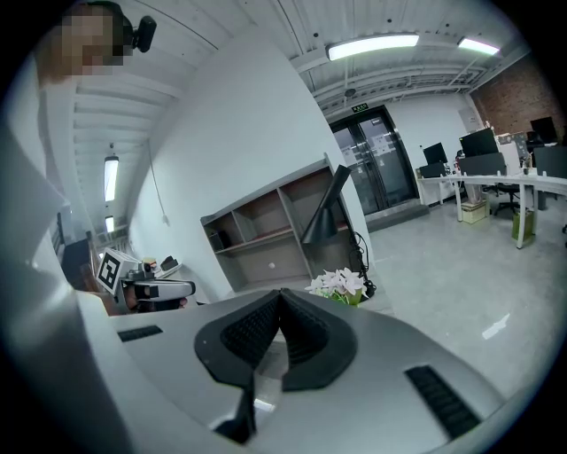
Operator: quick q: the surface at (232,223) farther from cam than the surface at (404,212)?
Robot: no
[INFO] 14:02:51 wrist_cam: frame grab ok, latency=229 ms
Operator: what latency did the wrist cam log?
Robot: 229 ms
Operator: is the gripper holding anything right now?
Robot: No, the jaws don't appear to be holding anything.
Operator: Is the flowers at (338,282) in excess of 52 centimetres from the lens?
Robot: no
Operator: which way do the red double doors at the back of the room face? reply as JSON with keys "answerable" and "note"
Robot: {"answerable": false, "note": "The double doors at the back are dark framed with glass, not red."}
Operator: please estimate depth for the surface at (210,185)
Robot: approx. 94.3 centimetres
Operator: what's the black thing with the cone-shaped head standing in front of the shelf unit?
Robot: It looks like a black desk lamp.
